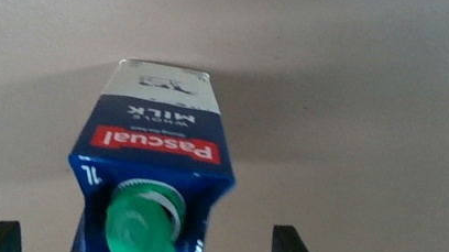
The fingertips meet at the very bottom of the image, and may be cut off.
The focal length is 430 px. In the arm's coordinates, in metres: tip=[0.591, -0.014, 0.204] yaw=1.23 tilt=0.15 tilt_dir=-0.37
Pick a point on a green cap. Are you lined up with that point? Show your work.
Green cap: pixel (146, 209)
Where the gripper would land: (147, 248)
Error right in the image ≈ 0.000 m
Error up in the image ≈ 0.015 m
Image right, in the arm's axes = (cos(yaw), sin(yaw)) = (cos(1.23), sin(1.23)) = (0.334, 0.942)
Image up, in the arm's axes = (-sin(yaw), cos(yaw)) = (-0.942, 0.334)
Move = error right · image right + error up · image up = 0.000 · (0.334, 0.942) + 0.015 · (-0.942, 0.334) = (-0.014, 0.005) m
Goal = tip + move = (0.591, -0.014) + (-0.014, 0.005) = (0.577, -0.009) m
Distance to move = √((-0.014)² + 0.005²) = 0.015 m
Lined up (within 0.02 m)? 0.015 < 0.02, so yes
